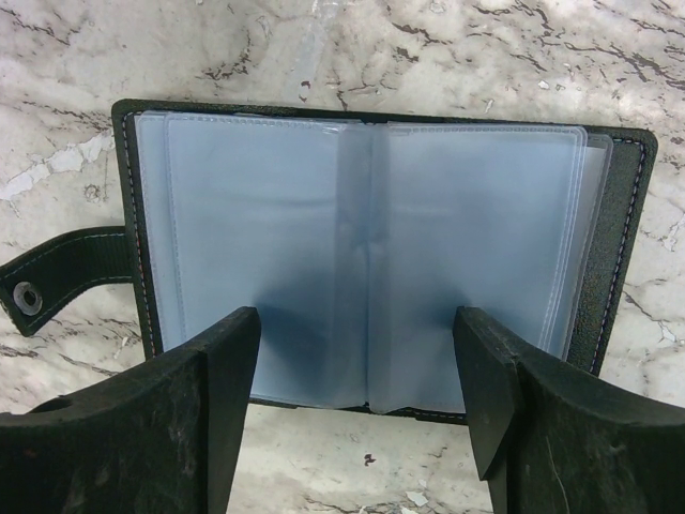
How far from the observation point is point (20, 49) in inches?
6.12

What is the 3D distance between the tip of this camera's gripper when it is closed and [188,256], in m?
0.057

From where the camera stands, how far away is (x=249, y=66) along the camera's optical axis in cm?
14.2

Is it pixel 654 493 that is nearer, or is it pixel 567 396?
pixel 654 493

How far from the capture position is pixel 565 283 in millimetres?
132

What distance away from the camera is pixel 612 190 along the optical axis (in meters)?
0.123

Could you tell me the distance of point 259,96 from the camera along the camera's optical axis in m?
0.145

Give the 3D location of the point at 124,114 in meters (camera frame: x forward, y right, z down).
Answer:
(0.145, -0.065, -0.043)

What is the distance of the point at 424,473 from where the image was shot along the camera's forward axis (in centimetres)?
17.5

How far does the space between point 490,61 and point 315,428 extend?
141 mm

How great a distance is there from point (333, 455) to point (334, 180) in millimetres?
109

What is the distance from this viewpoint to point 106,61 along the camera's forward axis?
151 millimetres

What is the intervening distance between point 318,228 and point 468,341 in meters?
0.055

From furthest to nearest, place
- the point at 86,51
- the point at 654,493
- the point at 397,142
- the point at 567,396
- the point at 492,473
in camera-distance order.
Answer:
the point at 86,51 → the point at 397,142 → the point at 492,473 → the point at 567,396 → the point at 654,493

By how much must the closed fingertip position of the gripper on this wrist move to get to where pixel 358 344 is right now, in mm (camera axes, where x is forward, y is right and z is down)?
(5, 0, 10)

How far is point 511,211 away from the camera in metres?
0.128

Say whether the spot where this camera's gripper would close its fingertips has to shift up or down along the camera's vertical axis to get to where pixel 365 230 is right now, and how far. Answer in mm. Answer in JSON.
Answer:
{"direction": "up", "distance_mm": 27}

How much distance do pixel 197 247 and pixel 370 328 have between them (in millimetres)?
61

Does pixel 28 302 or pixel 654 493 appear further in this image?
pixel 28 302

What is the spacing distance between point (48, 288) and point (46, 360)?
67 millimetres

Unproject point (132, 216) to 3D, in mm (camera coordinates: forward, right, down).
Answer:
(150, -65, -13)

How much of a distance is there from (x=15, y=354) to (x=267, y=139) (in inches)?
5.75

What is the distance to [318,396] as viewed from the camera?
16.2cm

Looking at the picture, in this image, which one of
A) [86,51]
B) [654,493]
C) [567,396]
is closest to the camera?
[654,493]

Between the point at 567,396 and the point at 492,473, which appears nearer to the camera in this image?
the point at 567,396

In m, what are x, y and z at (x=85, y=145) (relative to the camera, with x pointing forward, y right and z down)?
(0.161, -0.086, -0.037)

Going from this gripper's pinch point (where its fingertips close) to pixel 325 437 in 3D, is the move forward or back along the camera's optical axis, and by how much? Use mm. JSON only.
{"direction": "forward", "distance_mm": 29}
